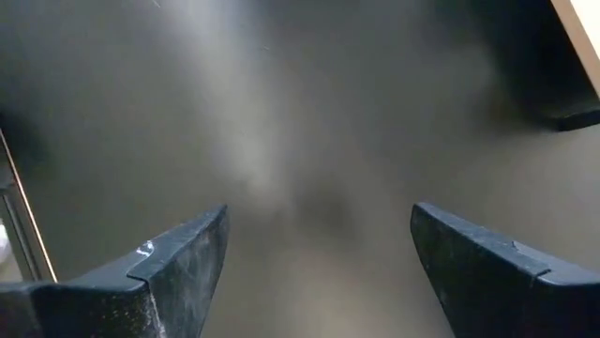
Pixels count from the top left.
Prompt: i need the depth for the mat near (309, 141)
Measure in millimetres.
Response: Along the camera's viewing axis, the mat near (309, 141) is 244 millimetres out.

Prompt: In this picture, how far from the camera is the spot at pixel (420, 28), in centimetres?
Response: The camera is separated from the spot at pixel (420, 28) by 25.2 centimetres.

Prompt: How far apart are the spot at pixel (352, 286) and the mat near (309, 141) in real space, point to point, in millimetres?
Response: Between the spot at pixel (352, 286) and the mat near (309, 141), the distance is 118 millimetres.

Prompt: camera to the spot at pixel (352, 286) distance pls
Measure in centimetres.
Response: From the lens, the spot at pixel (352, 286) is about 23.5 centimetres away.

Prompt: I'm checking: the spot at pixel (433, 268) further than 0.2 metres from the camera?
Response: No

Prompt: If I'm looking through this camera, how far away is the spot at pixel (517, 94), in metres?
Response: From the lens, the spot at pixel (517, 94) is about 0.249 metres away.

